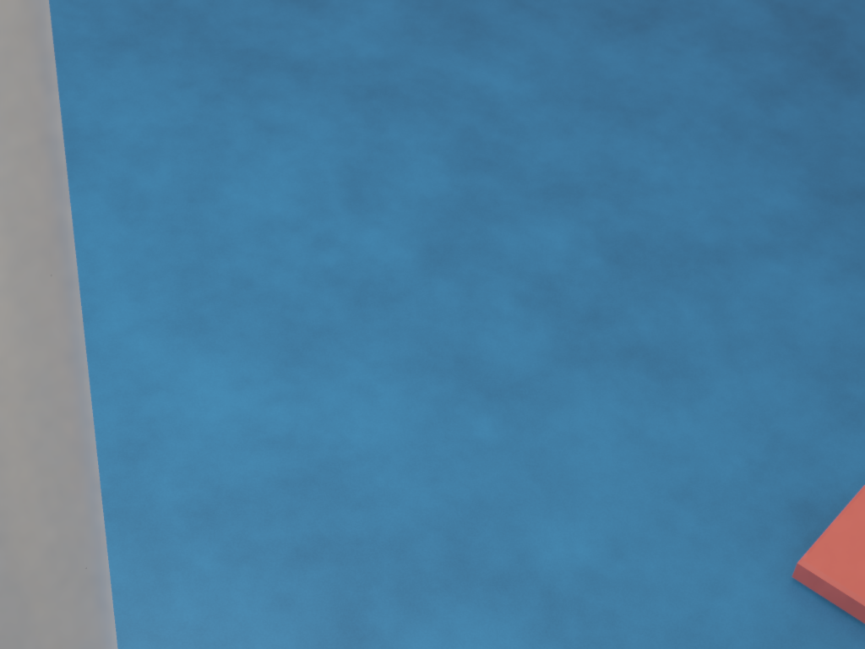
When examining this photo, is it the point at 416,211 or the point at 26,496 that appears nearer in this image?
the point at 26,496

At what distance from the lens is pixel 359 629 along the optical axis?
0.922m

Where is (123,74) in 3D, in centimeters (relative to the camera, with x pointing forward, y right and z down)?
(120.0, -19.0, -15.4)

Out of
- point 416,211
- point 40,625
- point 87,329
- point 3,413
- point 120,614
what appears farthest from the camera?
point 416,211

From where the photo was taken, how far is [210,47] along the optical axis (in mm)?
1229

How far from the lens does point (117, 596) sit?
3.016ft

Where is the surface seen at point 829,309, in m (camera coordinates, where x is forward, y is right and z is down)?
(1.122, 0.229, -0.009)

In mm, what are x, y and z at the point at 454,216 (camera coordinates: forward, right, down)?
(1141, 13, -63)

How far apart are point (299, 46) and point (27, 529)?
0.758 meters

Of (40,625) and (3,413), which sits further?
(40,625)

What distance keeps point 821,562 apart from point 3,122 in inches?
24.70

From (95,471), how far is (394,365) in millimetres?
509

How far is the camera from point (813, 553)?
0.969 m

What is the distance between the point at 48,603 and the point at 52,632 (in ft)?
0.044

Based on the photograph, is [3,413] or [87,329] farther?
[87,329]

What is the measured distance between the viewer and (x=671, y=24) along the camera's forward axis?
4.285ft

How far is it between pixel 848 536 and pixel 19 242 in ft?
2.029

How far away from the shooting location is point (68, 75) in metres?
1.193

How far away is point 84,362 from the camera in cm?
51.6

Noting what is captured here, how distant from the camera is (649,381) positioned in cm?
106.3

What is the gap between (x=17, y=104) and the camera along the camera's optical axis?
0.434 m

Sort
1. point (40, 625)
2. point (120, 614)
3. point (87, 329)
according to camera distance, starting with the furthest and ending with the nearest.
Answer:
point (87, 329)
point (120, 614)
point (40, 625)

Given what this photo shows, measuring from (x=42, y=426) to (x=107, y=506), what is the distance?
0.464 meters
